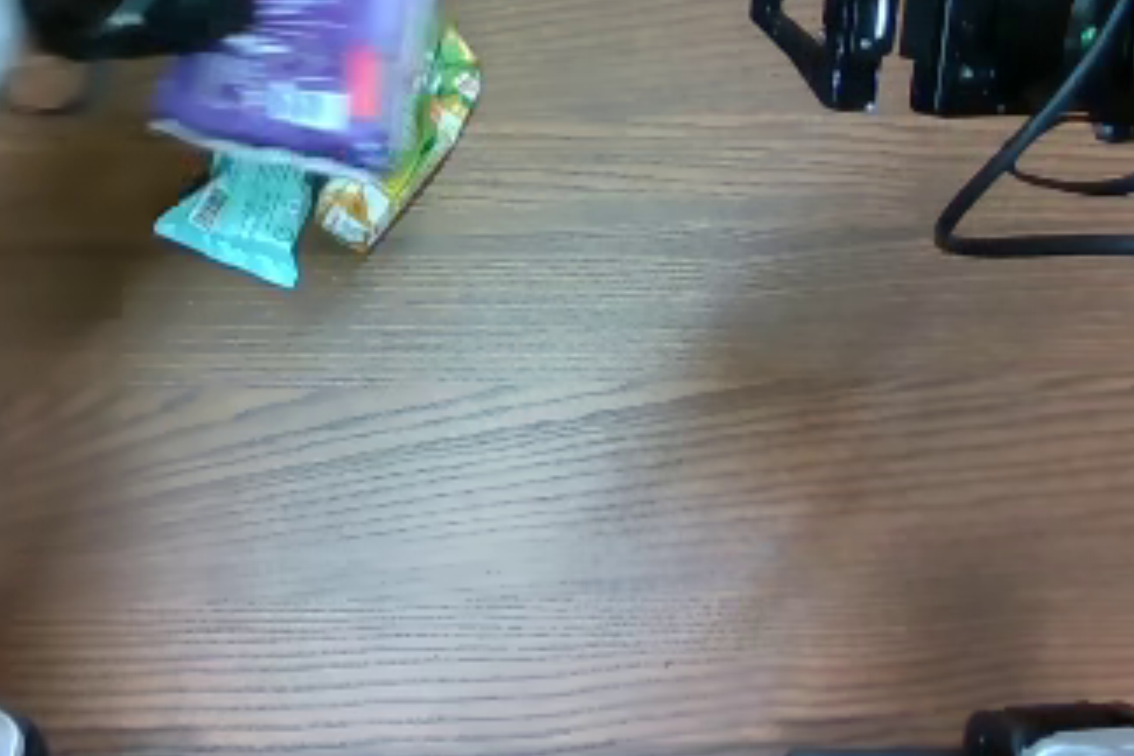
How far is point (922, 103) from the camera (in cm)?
56.2
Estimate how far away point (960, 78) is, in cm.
56.1
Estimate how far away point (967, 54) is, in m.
0.561
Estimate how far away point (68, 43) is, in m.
0.698
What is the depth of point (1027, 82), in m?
0.555
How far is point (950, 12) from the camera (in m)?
0.553
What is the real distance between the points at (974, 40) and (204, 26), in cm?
30.0
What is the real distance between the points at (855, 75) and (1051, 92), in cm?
6.5
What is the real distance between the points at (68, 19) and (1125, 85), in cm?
39.1
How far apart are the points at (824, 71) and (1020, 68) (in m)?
0.065
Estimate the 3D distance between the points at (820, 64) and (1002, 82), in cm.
6.2
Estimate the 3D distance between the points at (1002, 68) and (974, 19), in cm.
2.0
